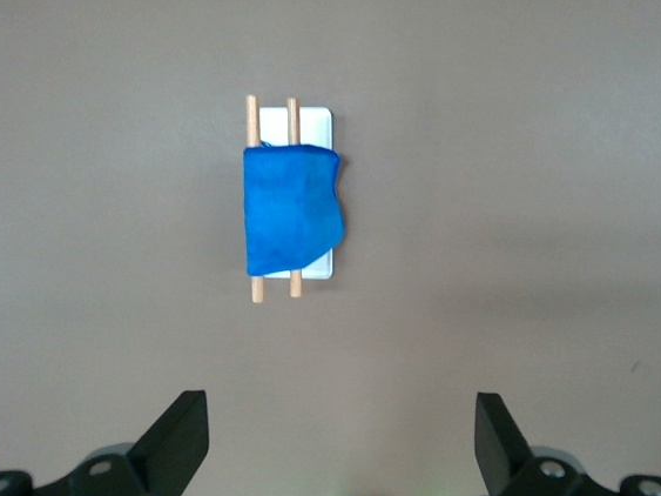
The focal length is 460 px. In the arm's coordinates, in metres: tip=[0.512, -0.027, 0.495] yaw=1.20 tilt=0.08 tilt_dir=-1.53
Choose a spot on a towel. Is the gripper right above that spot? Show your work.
Towel: at (290, 207)
Spot straight below the gripper: (388, 249)
Offset right in the picture ≈ -0.112 m
Offset up in the picture ≈ 0.066 m
Picture right, in the arm's axes = (cos(yaw), sin(yaw)) = (cos(1.20), sin(1.20)) = (0.362, 0.932)
Picture up, in the arm's axes = (-sin(yaw), cos(yaw)) = (-0.932, 0.362)
Move = offset right · picture right + offset up · picture up = -0.112 · (0.362, 0.932) + 0.066 · (-0.932, 0.362) = (-0.102, -0.080) m
Target = tip + move = (0.512, -0.027) + (-0.102, -0.080) = (0.410, -0.107) m
Length of the move = √((-0.102)² + (-0.080)²) = 0.130 m
Lined up (within 0.02 m)? 0.130 ≥ 0.02, so no
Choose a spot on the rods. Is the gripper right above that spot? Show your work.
Rods: at (257, 288)
Spot straight below the gripper: (388, 249)
Offset right in the picture ≈ -0.155 m
Offset up in the picture ≈ -0.030 m
Picture right, in the arm's axes = (cos(yaw), sin(yaw)) = (cos(1.20), sin(1.20)) = (0.362, 0.932)
Picture up, in the arm's axes = (-sin(yaw), cos(yaw)) = (-0.932, 0.362)
Move = offset right · picture right + offset up · picture up = -0.155 · (0.362, 0.932) + (-0.030) · (-0.932, 0.362) = (-0.028, -0.155) m
Target = tip + move = (0.512, -0.027) + (-0.028, -0.155) = (0.484, -0.182) m
Length of the move = √((-0.028)² + (-0.155)²) = 0.158 m
Lined up (within 0.02 m)? 0.158 ≥ 0.02, so no
